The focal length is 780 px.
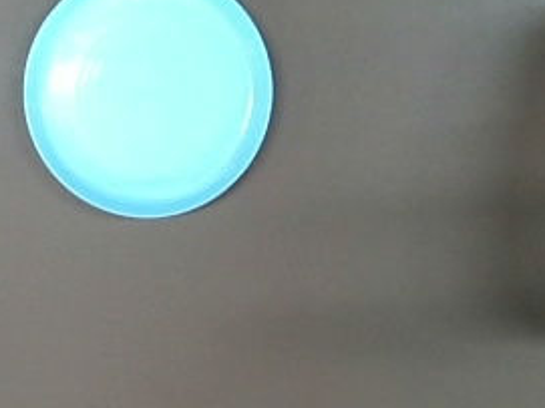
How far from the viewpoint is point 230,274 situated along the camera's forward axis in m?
0.618

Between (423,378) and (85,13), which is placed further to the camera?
(423,378)

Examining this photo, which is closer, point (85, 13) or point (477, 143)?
point (85, 13)

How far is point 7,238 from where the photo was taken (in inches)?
23.37

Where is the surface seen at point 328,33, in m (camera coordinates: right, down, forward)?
(0.040, -0.127, 0.606)

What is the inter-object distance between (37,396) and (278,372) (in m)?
0.198

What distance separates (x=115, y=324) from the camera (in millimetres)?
611

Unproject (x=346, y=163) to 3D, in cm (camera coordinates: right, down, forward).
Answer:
(5.5, -3.0, 61.9)

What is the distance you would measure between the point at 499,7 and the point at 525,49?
1.47 inches

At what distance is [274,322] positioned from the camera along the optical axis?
626 mm

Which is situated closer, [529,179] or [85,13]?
[85,13]

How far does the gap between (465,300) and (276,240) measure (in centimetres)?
15.7

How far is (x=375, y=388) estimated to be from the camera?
64.2cm

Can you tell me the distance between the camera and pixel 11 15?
1.890 feet

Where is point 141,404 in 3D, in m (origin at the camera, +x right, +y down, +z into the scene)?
(-0.106, 0.164, 0.621)

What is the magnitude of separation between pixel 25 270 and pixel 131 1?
0.732ft

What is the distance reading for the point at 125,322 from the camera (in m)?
0.612

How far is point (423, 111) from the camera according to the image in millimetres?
621

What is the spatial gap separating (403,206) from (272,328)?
139 mm

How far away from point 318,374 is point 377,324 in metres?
0.061

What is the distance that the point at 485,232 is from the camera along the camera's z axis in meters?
0.637
